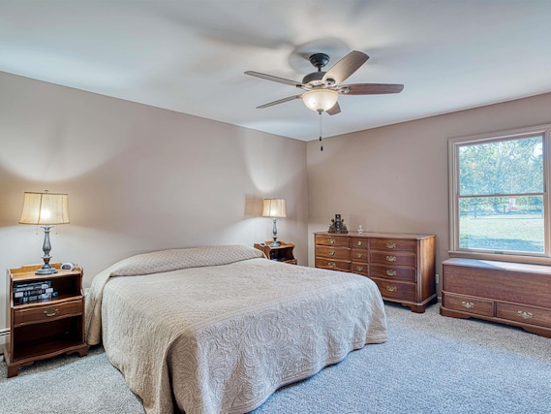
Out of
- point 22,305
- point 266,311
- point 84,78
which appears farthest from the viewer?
point 84,78

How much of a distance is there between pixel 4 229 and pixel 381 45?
350 cm

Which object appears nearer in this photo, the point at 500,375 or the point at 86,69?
the point at 500,375

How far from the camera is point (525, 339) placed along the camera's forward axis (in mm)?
2847

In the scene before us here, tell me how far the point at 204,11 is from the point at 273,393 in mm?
2493

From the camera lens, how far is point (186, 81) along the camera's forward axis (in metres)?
2.96

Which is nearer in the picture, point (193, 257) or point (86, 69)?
point (86, 69)

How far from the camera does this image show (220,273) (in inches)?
119

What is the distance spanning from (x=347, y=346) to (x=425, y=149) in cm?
293

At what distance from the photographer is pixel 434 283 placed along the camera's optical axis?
13.3 feet

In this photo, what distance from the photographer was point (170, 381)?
5.72 feet

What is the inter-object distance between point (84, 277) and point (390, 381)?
295cm

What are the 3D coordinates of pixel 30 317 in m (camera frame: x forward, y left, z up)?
(2.42, 1.90, -0.86)

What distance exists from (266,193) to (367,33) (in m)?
3.00

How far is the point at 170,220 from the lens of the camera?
3774mm

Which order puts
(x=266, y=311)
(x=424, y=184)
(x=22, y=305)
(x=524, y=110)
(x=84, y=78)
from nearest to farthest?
(x=266, y=311) < (x=22, y=305) < (x=84, y=78) < (x=524, y=110) < (x=424, y=184)

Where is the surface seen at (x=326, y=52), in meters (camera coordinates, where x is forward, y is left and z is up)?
(2.39, -0.40, 1.20)

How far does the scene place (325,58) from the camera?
95.1 inches

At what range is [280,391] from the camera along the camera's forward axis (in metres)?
2.10

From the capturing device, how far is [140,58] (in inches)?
99.2

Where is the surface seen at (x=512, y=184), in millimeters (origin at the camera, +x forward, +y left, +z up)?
(3506, -2747, 258)

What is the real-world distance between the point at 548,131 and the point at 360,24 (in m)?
2.68
